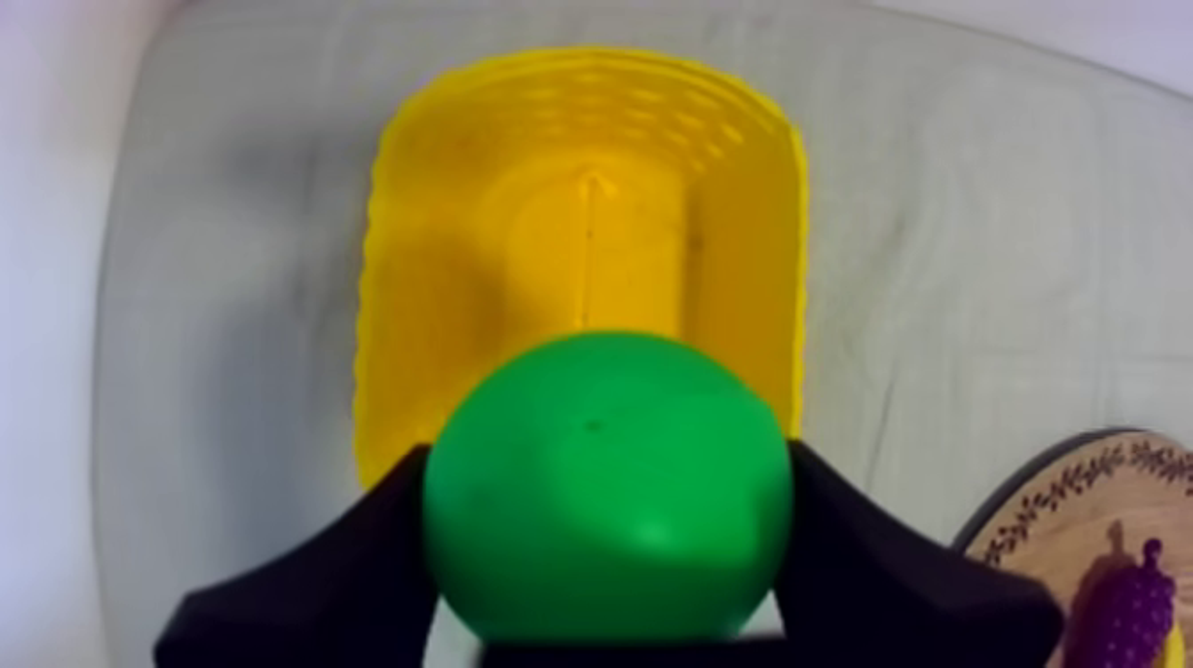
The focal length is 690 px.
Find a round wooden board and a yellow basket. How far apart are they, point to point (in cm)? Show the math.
Round wooden board: at (1103, 491), depth ≈ 36.9 cm
Yellow basket: at (590, 199), depth ≈ 38.4 cm
Gap in the image plane ≈ 39.7 cm
Depth gap = 38.4 - 36.9 = 1.5 cm
Straight-line distance = √(gap in the image plane² + depth gap²) = √(39.7² + 1.5²) = 39.7 cm
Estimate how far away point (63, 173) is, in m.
0.404
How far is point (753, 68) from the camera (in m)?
0.407
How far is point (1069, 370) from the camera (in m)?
0.386
